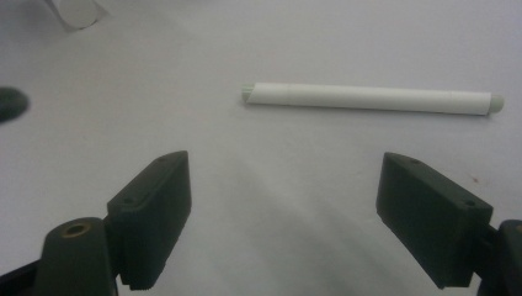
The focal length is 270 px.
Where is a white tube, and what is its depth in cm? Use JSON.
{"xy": [294, 95], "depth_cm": 15.9}
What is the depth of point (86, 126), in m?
0.168
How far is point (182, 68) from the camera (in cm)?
19.0
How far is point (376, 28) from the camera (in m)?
0.201
